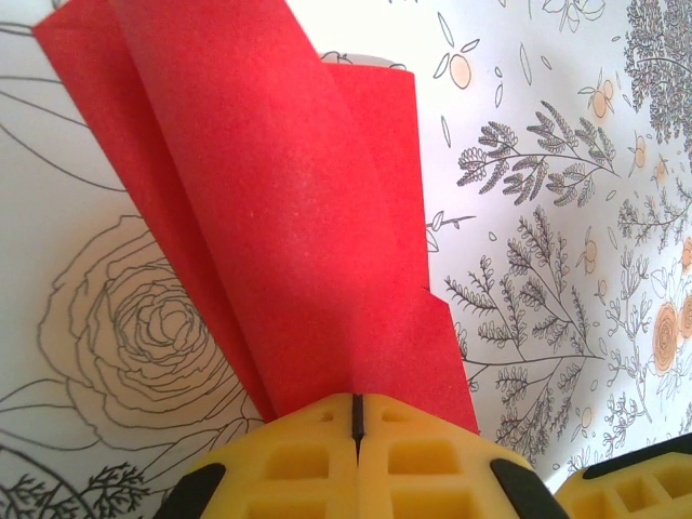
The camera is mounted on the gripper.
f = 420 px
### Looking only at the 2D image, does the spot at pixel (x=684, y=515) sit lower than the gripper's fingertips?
Yes

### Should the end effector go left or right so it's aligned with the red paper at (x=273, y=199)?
Left

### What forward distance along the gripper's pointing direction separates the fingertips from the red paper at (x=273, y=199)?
0.5 cm

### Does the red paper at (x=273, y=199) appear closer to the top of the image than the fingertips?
Yes

